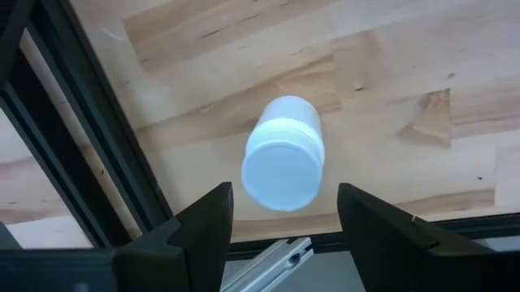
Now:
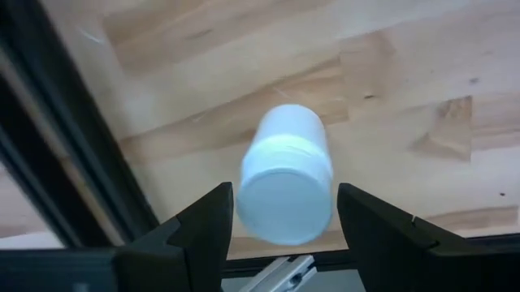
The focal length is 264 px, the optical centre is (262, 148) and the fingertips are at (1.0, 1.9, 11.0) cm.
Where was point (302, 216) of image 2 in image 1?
[297, 184]
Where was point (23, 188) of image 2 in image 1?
[48, 172]
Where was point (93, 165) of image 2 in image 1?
[113, 151]
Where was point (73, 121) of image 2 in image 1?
[96, 110]
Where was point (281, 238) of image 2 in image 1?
[277, 204]
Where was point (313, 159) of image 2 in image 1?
[308, 140]
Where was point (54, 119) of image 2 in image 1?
[78, 108]
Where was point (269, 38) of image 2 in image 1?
[271, 37]
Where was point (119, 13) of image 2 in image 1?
[139, 14]
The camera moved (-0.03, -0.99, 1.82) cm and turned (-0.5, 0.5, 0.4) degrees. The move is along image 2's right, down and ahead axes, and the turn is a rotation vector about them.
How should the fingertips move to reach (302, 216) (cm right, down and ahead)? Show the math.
In image 1: (297, 184)
Lens distortion: small
Without the rotation = (297, 184) rotated by (0.5, -0.5, -0.4) degrees = (295, 181)
Shift in y = 181 - 216 = -35 px
Pixels from centre = 181 - 148 = 33 px
Depth = (focal length * move down - pixels from centre * move ahead) / shift = (264 * (-0.99) - 33 * 1.82) / (-35) = (-261.36 - 60.06) / (-35) = -321.42 / (-35) = 9.2 cm
Right of the camera = (x - centre x) * depth / focal length = (302 - 262) * 9.2 / 264 = 1.4 cm
Down from the camera = (y - centre y) * depth / focal length = (216 - 148) * 9.2 / 264 = 2.4 cm
Offset = (right, down, depth) - fingertips = (1.4, 2.4, 9.2) - (1.0, 1.9, 11.0) = (0.4, 0.5, -1.8) cm
Would closing now pinch that exact spot? yes
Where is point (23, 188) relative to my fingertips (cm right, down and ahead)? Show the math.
In image 1: (48, 172)
Lens distortion: small
Without the rotation = (48, 172) rotated by (0.5, -0.5, -0.4) degrees = (44, 171)
Shift in x = 44 - 23 = 21 px
Pixels from centre = 44 - 262 = -218 px
Depth = (focal length * move right - pixels from centre * move ahead) / shift = (264 * (-0.03) - (-218) * 1.82) / 21 = (-7.92 - (-396.76)) / 21 = 388.84 / 21 = 18.5 cm
Right of the camera: about -17.0 cm
Down from the camera: about 2.8 cm
Offset = (right, down, depth) - fingertips = (-17.0, 2.8, 18.5) - (1.0, 1.9, 11.0) = (-18.0, 0.9, 7.5) cm
Would closing now pinch that exact spot? no
